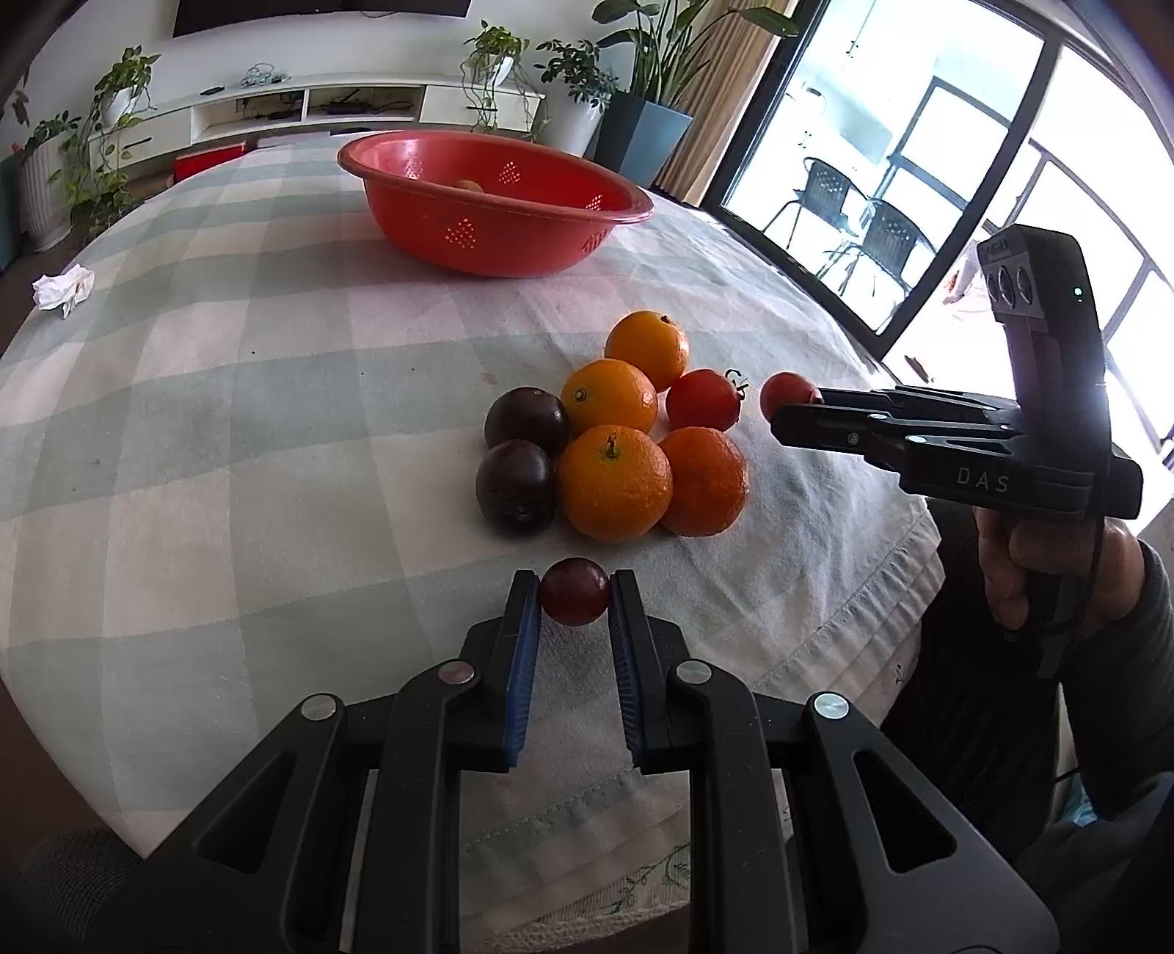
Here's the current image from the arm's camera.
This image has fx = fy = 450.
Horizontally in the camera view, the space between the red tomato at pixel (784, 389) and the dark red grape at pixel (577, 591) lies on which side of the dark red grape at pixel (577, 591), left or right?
right
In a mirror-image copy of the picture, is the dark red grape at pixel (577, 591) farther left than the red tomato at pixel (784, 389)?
no
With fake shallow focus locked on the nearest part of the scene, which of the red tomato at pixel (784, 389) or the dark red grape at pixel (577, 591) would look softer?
the red tomato
